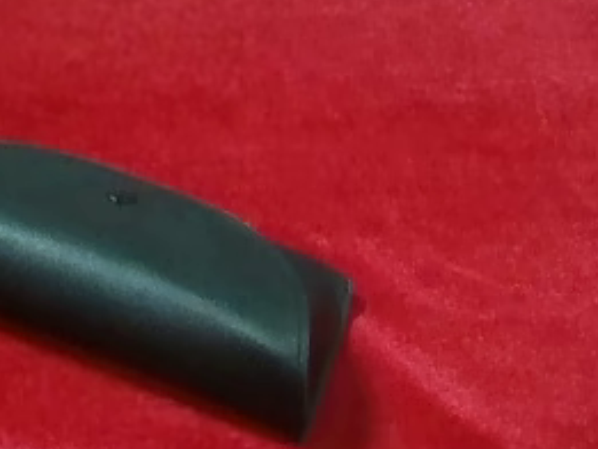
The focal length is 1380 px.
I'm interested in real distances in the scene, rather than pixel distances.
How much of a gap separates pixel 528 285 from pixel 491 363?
1.59 inches

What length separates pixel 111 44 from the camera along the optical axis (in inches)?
22.69

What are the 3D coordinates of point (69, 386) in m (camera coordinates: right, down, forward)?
(-0.076, 0.054, 0.454)

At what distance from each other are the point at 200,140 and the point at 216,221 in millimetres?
81

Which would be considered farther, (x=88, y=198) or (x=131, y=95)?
(x=131, y=95)

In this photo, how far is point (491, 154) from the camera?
550mm

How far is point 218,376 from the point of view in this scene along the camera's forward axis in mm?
437

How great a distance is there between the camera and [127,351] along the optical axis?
1.470ft

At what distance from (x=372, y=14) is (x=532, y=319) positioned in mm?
176

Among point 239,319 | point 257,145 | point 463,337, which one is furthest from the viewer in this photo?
point 257,145

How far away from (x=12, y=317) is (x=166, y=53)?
15.8 centimetres

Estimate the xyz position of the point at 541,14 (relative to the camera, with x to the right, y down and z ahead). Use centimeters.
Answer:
(10.6, -9.2, 61.4)

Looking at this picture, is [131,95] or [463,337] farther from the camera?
[131,95]

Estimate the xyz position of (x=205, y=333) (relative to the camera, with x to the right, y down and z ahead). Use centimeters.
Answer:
(-3.0, 3.4, 43.3)

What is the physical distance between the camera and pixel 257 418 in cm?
44.2

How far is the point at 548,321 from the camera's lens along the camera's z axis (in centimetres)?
49.1

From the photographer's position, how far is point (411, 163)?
0.54 meters

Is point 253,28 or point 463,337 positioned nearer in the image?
point 463,337

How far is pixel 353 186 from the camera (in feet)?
1.74

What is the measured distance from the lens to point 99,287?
44.2 centimetres

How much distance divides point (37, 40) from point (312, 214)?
5.77 inches

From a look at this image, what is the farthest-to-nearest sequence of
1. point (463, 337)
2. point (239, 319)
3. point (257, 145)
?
point (257, 145)
point (463, 337)
point (239, 319)

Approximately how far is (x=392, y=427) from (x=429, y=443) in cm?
1.3
